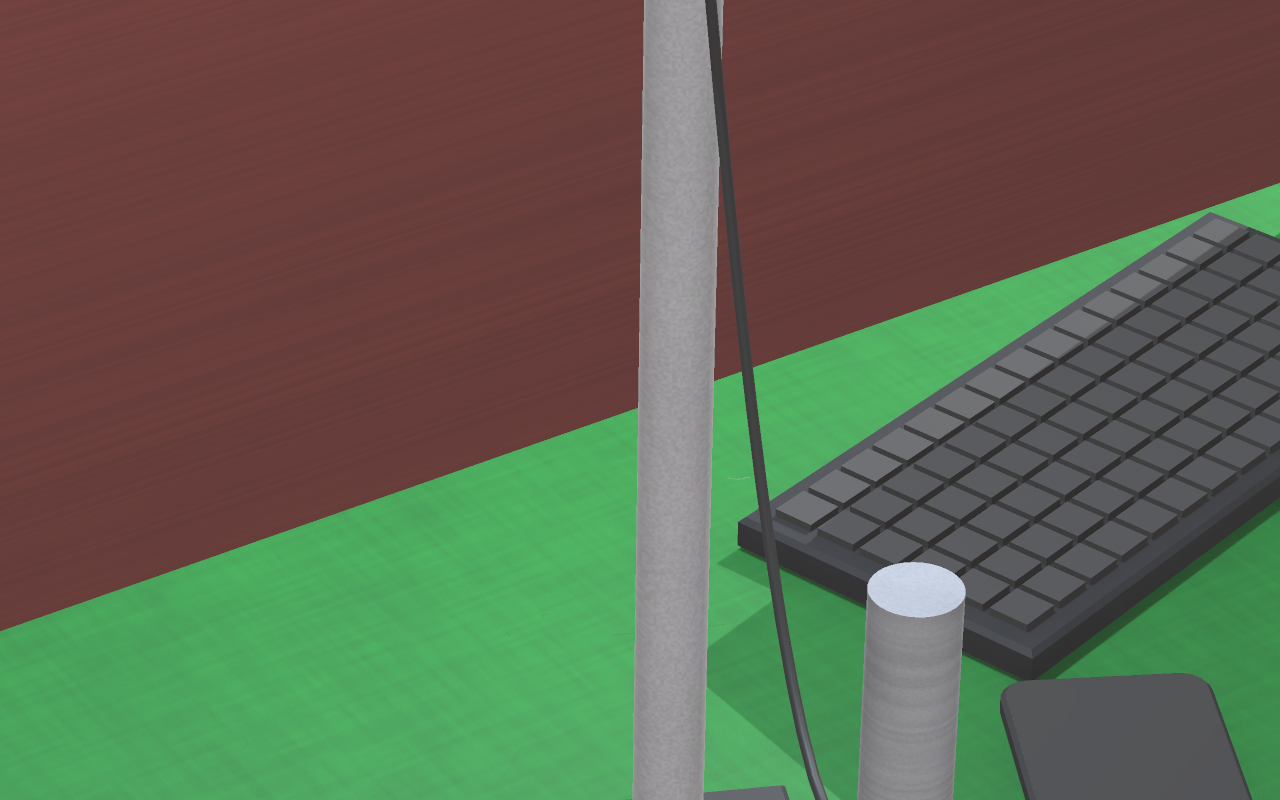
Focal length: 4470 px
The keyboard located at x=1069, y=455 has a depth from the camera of one hundred sixty-four centimetres.
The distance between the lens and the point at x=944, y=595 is one hundred centimetres.
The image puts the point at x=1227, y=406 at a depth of one hundred sixty-seven centimetres.
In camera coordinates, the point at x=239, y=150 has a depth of one hundred sixty-four centimetres.
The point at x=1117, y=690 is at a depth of one hundred fifty-three centimetres.
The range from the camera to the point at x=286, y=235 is one hundred sixty-seven centimetres.
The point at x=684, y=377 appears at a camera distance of one hundred thirty centimetres.
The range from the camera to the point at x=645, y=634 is one hundred thirty-five centimetres.
